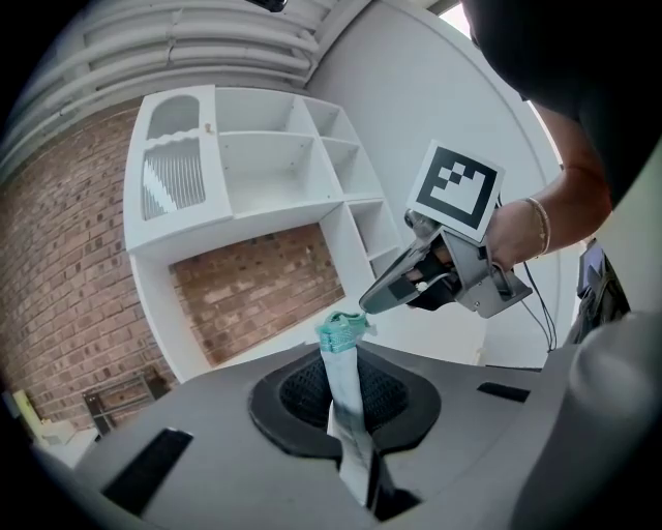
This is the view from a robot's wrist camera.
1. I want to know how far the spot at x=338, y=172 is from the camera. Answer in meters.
Around 0.895 meters
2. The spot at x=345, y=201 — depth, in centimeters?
Around 60.6 centimeters
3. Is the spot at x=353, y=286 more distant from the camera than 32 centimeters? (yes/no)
Yes
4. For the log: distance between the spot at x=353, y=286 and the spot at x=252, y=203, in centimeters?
Around 59.5 centimeters
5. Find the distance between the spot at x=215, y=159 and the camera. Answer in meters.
Around 0.337 meters
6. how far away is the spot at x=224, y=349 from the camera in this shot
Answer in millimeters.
Around 537 millimeters
